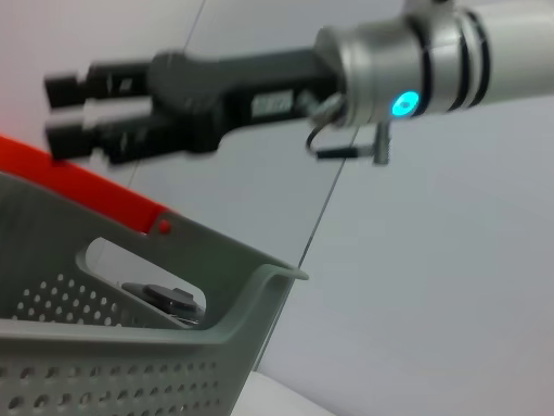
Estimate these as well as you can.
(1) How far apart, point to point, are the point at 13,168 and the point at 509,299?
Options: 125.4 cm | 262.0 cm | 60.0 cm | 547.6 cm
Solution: 60.0 cm
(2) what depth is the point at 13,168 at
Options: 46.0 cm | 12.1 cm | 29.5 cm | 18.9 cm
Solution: 46.0 cm
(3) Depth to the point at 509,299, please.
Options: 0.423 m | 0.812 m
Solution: 0.812 m
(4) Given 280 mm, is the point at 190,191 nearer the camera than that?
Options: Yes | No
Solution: No
